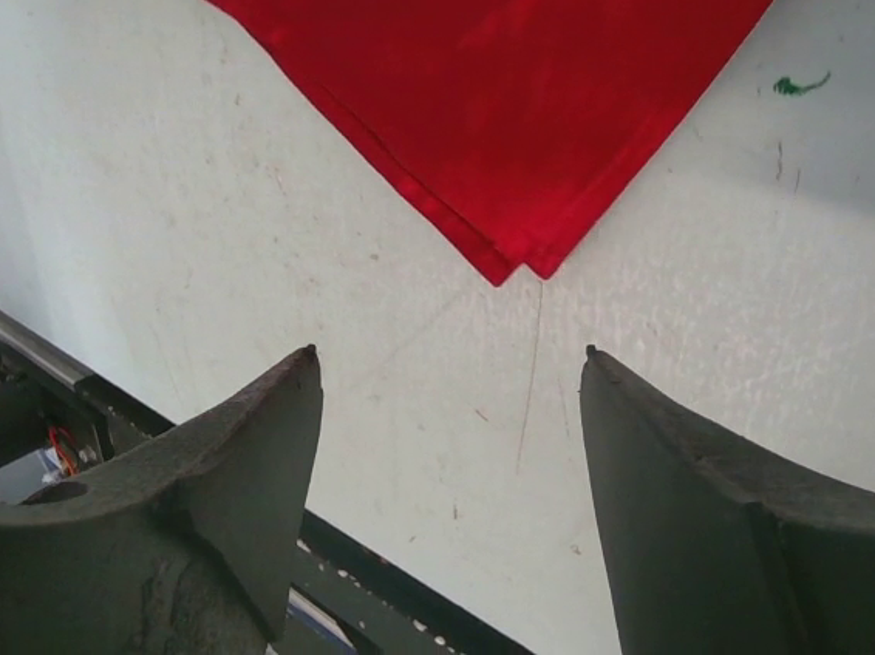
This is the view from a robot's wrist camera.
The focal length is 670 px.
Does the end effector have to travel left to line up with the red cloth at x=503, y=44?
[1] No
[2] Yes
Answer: [1]
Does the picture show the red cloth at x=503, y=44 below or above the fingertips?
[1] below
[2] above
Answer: [2]
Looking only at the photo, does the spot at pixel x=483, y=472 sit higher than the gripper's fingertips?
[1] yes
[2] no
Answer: [2]
